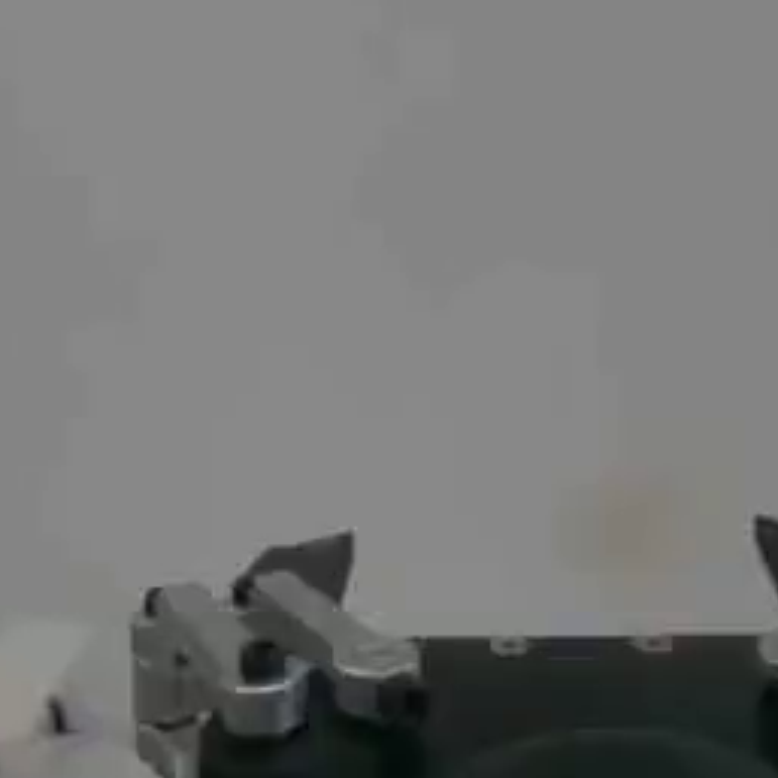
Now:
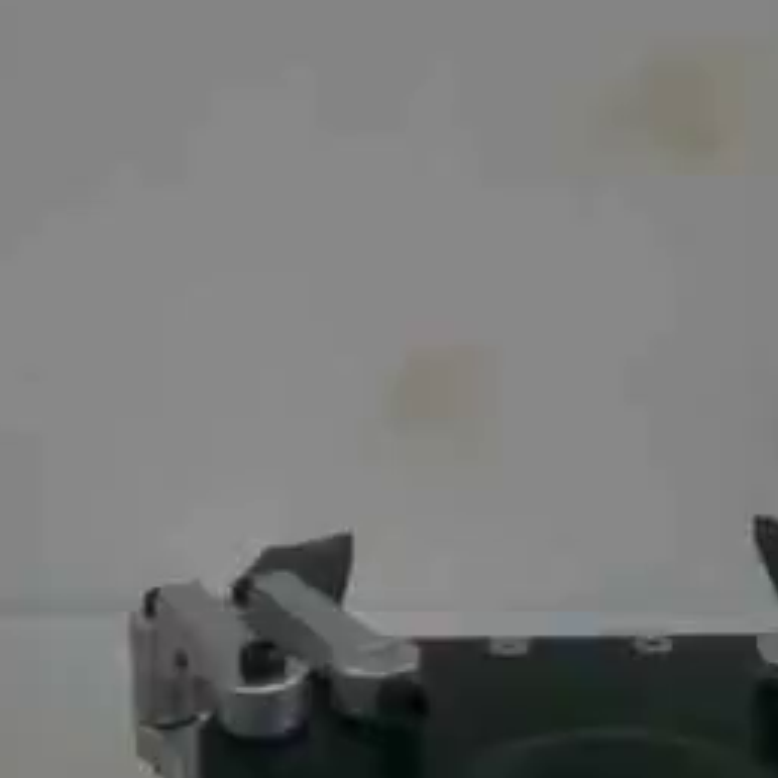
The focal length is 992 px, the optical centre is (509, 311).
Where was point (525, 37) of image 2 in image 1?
[724, 135]
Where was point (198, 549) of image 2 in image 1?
hidden
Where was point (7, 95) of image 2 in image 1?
[185, 216]
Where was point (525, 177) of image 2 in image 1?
[726, 287]
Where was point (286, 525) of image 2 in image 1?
hidden
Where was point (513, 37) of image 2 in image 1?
[710, 135]
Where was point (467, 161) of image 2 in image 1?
[662, 272]
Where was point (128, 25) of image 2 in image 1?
[303, 141]
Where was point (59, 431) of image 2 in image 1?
[237, 558]
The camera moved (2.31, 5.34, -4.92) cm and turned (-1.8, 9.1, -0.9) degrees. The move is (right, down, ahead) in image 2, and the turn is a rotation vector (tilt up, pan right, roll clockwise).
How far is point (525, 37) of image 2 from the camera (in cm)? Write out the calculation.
Match in image 1: (724, 135)
Lens distortion: small
With the camera's turn undone = (724, 135) rotated by (1.8, -9.1, 0.9) degrees = (567, 109)
Parallax in y = 109 − 37 = 72 px
Pixels from centre = 109 − 311 = -202 px
Depth = (focal length × move down − pixels from centre × move ahead) ÷ parallax = (992 × 5.34 − (-202) × (-4.92)) ÷ 72 = (5297.28 − 993.84) ÷ 72 = 4303.44 ÷ 72 = 59.8 cm
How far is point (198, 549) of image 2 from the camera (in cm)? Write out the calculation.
Match in image 1: hidden, so can't triangulate
Depth ≈ 63.6 cm
